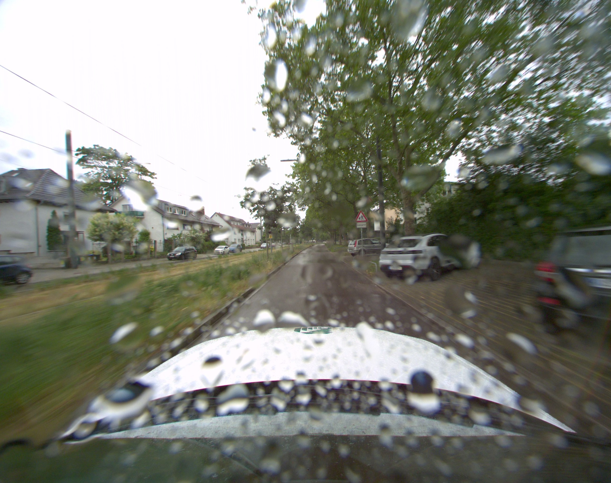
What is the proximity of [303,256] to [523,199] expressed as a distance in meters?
17.1

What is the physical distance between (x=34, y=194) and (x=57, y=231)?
4.11 meters

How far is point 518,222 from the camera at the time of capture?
443 inches

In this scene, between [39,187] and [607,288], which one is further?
[39,187]

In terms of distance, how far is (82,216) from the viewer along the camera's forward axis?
90.2ft

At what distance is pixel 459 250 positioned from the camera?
9.11 m

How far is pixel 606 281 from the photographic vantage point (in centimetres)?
268

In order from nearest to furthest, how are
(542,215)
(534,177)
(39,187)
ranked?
1. (542,215)
2. (534,177)
3. (39,187)

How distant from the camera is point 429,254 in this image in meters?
7.81

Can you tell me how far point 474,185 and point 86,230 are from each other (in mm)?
34728

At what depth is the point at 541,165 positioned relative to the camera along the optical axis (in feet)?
32.9

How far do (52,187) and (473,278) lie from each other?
129 feet

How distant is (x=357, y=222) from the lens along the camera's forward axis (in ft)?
46.0

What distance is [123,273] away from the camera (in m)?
12.8

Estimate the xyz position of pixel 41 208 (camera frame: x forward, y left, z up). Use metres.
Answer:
(23.42, 27.52, 3.23)

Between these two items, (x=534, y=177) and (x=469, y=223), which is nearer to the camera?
(x=534, y=177)

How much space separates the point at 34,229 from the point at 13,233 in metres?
1.80

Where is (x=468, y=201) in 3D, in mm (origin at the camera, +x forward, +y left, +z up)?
(12991, -9004, 2146)

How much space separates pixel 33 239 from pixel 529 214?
39101mm

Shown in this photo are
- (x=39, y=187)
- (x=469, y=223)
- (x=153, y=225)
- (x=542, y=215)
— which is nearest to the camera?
(x=542, y=215)

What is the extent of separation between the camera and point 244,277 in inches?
337

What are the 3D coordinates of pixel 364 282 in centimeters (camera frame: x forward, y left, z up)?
(868, -206, -159)

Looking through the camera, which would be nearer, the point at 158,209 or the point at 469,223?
the point at 469,223
